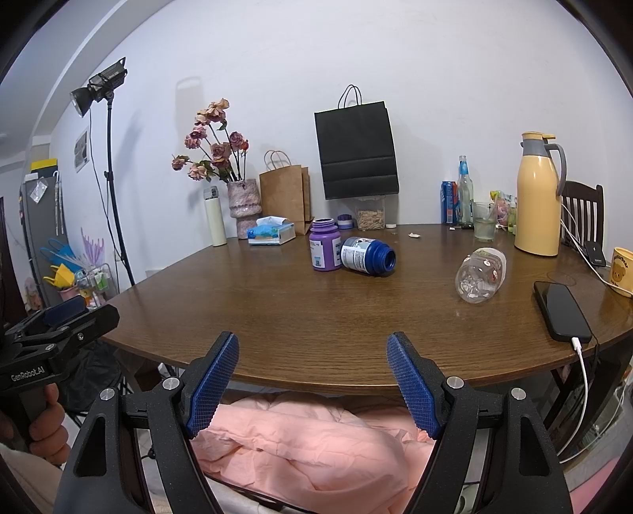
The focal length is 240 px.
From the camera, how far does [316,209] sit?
3.085 ft

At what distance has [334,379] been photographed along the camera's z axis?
8.24 inches

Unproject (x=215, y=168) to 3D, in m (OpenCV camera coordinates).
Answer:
(-0.388, -0.397, 0.860)

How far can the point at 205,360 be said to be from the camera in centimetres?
8.4

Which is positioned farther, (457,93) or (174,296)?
(457,93)

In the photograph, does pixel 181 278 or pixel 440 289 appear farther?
pixel 181 278

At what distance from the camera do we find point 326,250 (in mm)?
463

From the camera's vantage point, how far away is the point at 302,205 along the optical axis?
2.793 ft

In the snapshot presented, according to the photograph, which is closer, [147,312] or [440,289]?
[440,289]

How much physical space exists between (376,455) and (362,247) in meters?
0.329

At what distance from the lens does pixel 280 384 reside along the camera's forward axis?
0.708 ft

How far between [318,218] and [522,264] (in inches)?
29.07

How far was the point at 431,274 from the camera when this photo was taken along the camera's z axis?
0.405 metres

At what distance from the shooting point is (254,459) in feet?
0.654

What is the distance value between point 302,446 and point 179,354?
18.4 cm

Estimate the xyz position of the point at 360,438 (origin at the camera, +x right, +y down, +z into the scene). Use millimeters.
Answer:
(43, 155, 180)

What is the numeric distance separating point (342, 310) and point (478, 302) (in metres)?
0.197

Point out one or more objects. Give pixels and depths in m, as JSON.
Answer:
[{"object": "cup", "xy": [480, 274], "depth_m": 0.276}]
